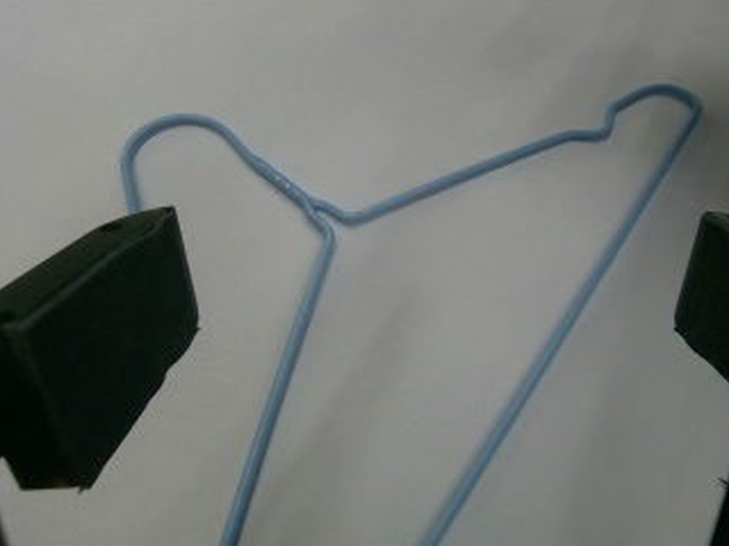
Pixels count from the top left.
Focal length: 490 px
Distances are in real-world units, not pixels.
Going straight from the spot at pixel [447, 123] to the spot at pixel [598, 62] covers 11.0cm.
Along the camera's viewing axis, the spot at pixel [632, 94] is 26.3cm out.
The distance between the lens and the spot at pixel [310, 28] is 26.9cm.
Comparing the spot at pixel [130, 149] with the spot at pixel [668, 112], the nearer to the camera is the spot at pixel [130, 149].
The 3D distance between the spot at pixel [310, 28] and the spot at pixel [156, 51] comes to 7.9cm.
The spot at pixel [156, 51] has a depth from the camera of 25.3cm.
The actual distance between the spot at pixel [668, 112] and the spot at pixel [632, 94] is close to 2.3cm.
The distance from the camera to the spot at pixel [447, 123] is 24.5cm.
